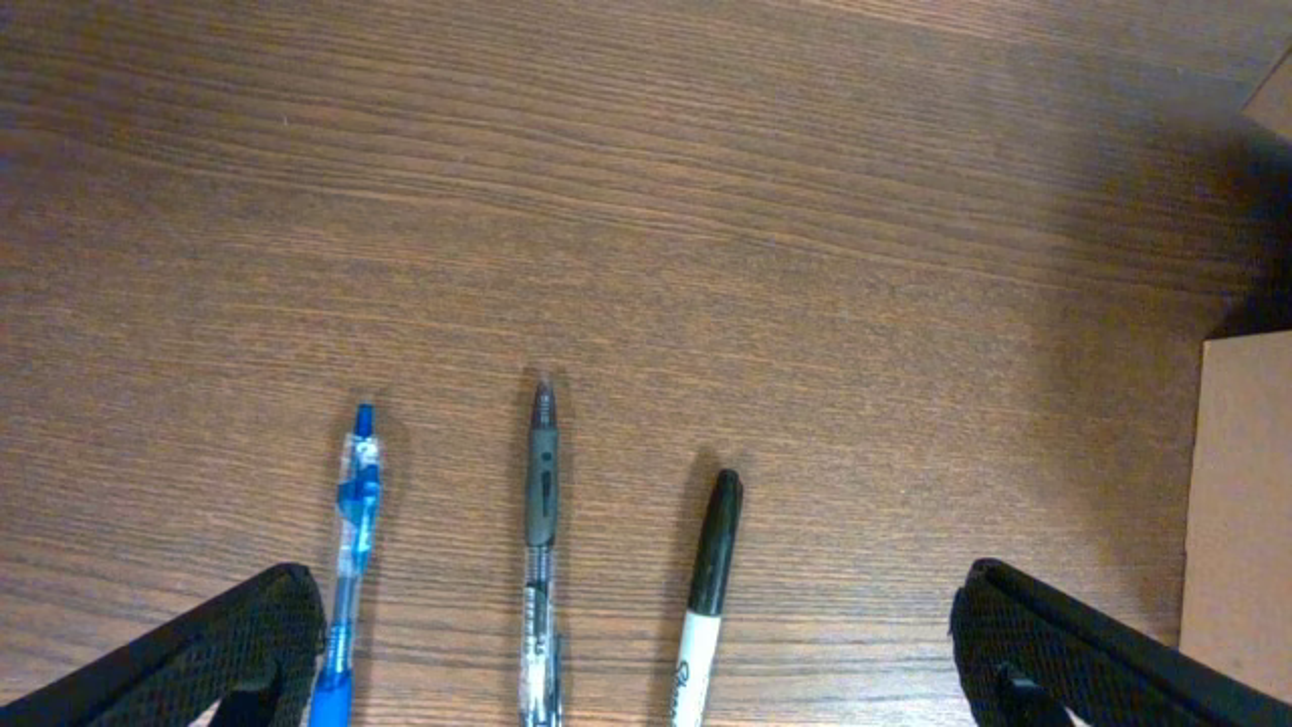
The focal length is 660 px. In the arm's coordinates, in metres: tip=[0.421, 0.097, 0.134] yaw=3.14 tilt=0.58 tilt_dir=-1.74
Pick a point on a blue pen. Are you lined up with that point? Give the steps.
Blue pen: pixel (360, 461)
Spot straight below the gripper: (601, 503)
Error right in the image ~ -0.084 m
Error up in the image ~ 0.015 m
Image right, in the arm's axes = (cos(yaw), sin(yaw)) = (cos(3.14), sin(3.14)) = (-1.000, 0.002)
Image up, in the arm's axes = (-sin(yaw), cos(yaw)) = (-0.002, -1.000)
Move = error right * image right + error up * image up = -0.084 * (-1.000, 0.002) + 0.015 * (-0.002, -1.000) = (0.084, -0.015) m
New position = tip + move = (0.421, 0.097) + (0.084, -0.015) = (0.505, 0.082) m
Length of the move = sqrt(0.084**2 + (-0.015)**2) = 0.085 m
Lined up (within 0.02 m)? 0.085 >= 0.02, so no
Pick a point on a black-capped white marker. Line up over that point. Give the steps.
Black-capped white marker: pixel (697, 655)
Spot straight below the gripper: (601, 503)
Error right in the image ~ 0.033 m
Error up in the image ~ -0.051 m
Image right, in the arm's axes = (cos(yaw), sin(yaw)) = (cos(3.14), sin(3.14)) = (-1.000, 0.002)
Image up, in the arm's axes = (-sin(yaw), cos(yaw)) = (-0.002, -1.000)
Move = error right * image right + error up * image up = 0.033 * (-1.000, 0.002) + (-0.051) * (-0.002, -1.000) = (-0.033, 0.051) m
New position = tip + move = (0.421, 0.097) + (-0.033, 0.051) = (0.388, 0.148) m
Length of the move = sqrt((-0.033)**2 + 0.051**2) = 0.061 m
Already lined up (within 0.02 m)? 0.061 >= 0.02, so no
